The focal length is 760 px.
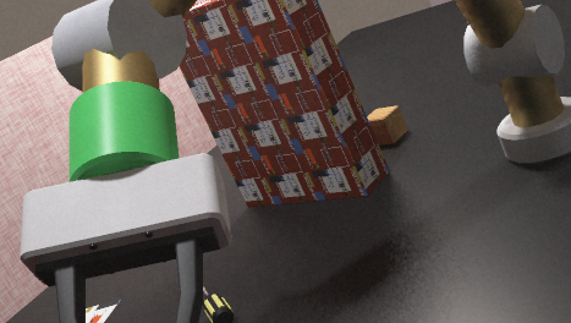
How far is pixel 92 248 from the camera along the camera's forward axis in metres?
0.465

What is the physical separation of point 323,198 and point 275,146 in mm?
86

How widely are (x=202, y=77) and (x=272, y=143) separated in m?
0.120

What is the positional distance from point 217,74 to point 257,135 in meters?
0.089

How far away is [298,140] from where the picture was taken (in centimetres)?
90.2

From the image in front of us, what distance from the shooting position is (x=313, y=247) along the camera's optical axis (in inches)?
32.33

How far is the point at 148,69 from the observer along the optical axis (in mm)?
546

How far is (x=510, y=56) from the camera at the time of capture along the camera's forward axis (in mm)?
739

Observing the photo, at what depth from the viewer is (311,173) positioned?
0.919 m

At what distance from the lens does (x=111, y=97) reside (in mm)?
504

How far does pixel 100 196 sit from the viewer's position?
47.8cm

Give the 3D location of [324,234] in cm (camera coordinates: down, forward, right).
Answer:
(7.9, 84.0, 4.3)

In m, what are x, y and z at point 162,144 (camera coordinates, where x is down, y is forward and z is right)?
(-0.011, 0.497, -0.080)
